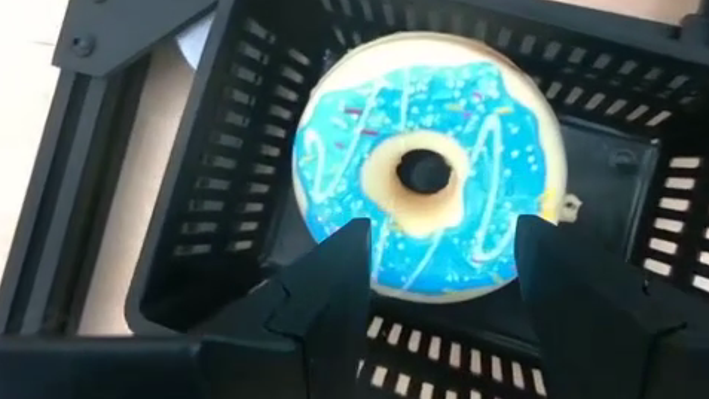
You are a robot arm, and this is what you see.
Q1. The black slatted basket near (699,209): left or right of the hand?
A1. Right.

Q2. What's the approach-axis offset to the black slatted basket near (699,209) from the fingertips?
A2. 1.1 in.

